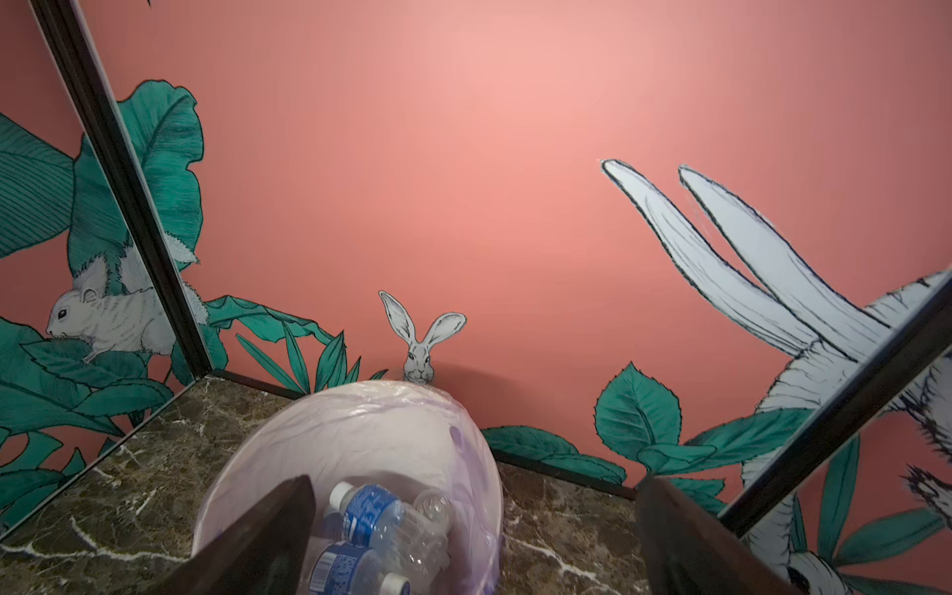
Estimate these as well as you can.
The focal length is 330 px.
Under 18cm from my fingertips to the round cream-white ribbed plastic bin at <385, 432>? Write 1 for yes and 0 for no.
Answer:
0
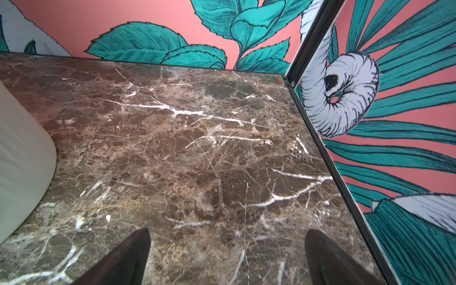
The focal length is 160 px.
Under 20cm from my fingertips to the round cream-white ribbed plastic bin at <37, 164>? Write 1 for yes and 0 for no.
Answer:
0
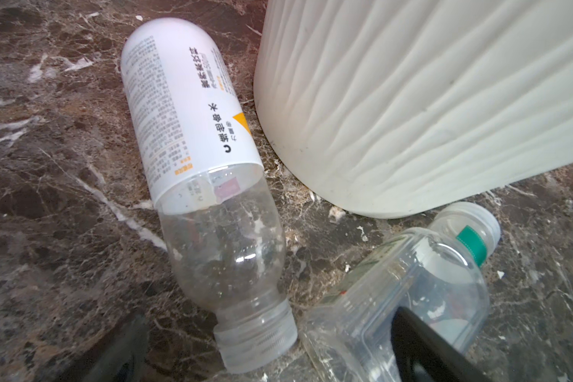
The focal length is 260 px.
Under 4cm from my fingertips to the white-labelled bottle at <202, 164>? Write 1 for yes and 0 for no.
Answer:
0
